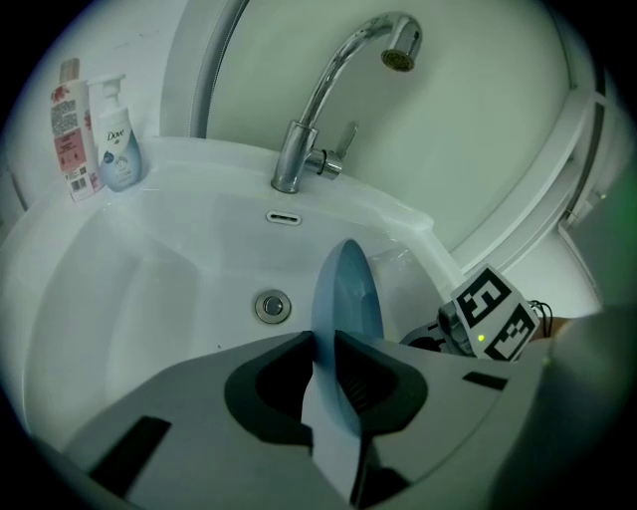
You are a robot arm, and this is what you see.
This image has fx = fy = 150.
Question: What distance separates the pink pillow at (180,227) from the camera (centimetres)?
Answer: not found

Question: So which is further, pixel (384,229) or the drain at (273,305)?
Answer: pixel (384,229)

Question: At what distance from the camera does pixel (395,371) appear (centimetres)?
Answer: about 5.1 centimeters

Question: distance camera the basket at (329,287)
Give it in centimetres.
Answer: no basket in view

